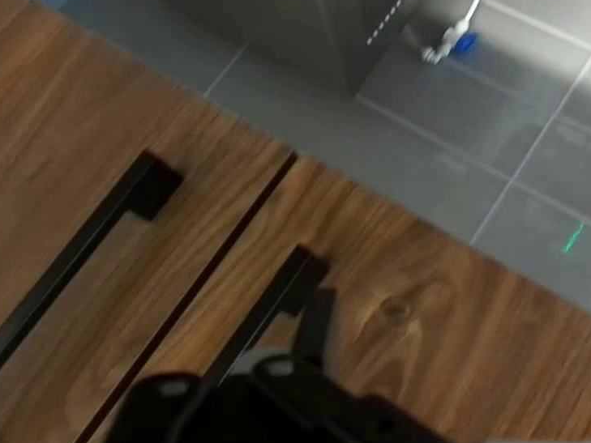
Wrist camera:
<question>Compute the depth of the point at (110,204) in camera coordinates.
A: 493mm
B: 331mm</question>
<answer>B: 331mm</answer>
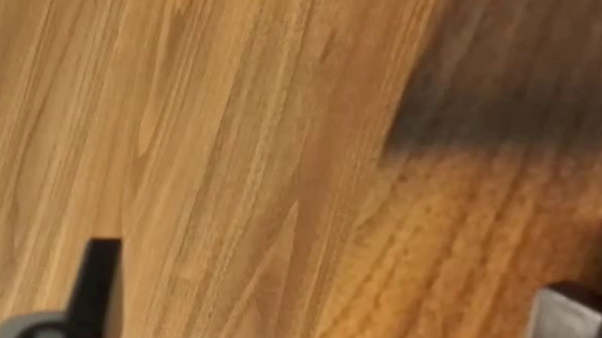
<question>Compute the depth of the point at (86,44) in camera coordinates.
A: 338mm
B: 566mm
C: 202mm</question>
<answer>B: 566mm</answer>
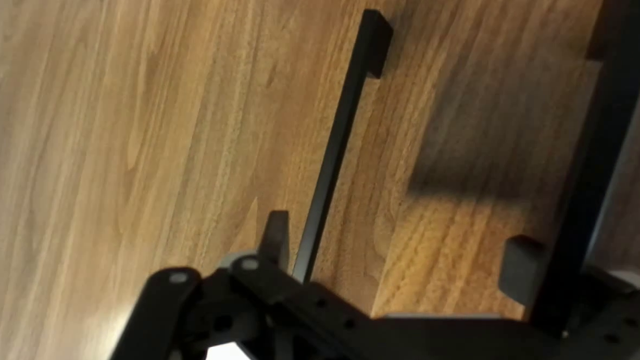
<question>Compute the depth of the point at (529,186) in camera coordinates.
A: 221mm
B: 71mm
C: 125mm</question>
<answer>A: 221mm</answer>
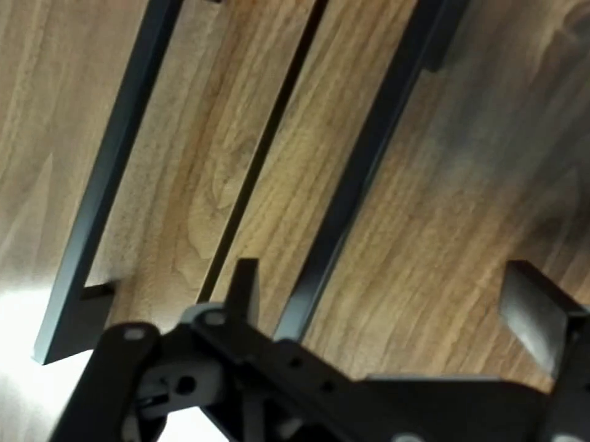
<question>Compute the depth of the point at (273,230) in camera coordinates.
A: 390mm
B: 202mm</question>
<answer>B: 202mm</answer>
